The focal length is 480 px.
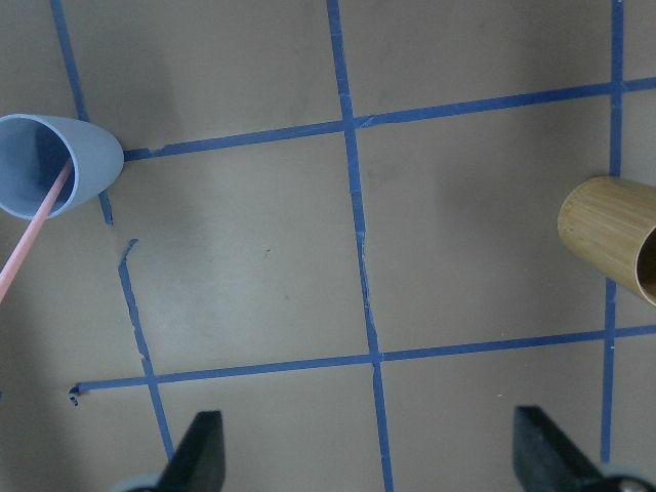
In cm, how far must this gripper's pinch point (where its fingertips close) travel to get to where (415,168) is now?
31.8

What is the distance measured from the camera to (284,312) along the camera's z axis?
1.605 ft

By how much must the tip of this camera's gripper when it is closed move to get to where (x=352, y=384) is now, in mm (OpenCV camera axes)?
(12, 90, 349)

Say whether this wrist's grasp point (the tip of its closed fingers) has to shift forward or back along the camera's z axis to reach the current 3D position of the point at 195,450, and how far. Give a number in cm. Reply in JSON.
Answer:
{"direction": "back", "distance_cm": 4.0}

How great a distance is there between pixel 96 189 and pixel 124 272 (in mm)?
120

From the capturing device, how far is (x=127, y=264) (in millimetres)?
484

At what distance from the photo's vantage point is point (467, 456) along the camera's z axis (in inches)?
20.73

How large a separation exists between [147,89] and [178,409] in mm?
337

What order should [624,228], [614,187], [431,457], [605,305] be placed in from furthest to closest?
[431,457]
[605,305]
[614,187]
[624,228]

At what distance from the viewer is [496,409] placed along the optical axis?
20.02 inches

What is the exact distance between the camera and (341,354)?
1.639ft

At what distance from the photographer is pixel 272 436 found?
1.744 feet

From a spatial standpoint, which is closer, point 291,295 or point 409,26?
point 409,26

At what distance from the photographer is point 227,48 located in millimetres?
422

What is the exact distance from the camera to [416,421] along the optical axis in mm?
517

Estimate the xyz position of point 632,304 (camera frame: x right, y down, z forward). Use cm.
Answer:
(29.9, 5.8, 46.9)

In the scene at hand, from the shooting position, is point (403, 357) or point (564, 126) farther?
point (403, 357)

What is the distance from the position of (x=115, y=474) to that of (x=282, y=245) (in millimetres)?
349

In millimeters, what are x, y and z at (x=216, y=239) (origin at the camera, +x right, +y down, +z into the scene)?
(-112, -7, 471)

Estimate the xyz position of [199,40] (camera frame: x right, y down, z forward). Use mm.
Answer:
(-116, -182, 421)

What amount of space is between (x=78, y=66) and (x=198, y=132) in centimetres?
12.2

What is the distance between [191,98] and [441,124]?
0.229 meters

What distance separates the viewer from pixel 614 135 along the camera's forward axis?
1.394 ft

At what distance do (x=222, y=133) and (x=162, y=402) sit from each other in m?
0.302

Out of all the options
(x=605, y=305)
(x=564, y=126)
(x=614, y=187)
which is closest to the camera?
(x=614, y=187)

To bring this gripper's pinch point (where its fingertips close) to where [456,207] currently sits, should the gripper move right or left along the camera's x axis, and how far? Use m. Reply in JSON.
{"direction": "right", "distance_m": 0.108}
